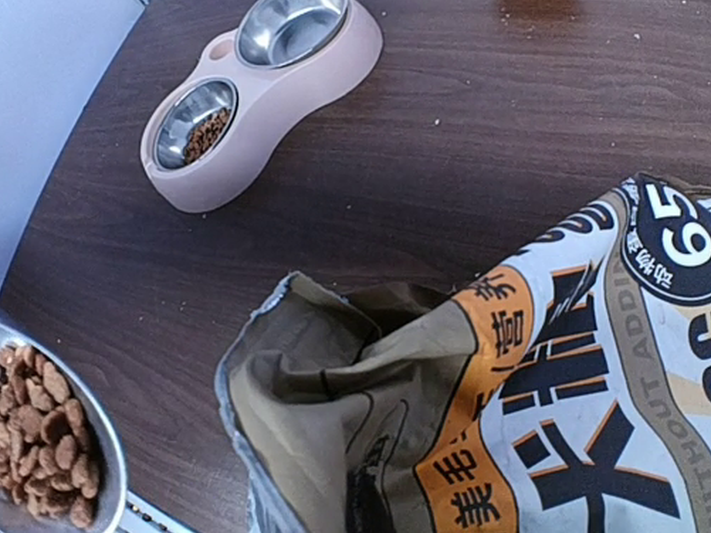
1. I'd like the distance from the camera to the point at (178, 116).
(a) 343 millimetres
(b) 235 millimetres
(c) 500 millimetres
c
2. The point at (236, 41) or the point at (627, 29), which one's closer?
(a) the point at (627, 29)
(b) the point at (236, 41)
a
3. Could you tell me how far apart the point at (178, 116) and the point at (627, 29) really are?
(a) 300 millimetres
(b) 491 millimetres
b
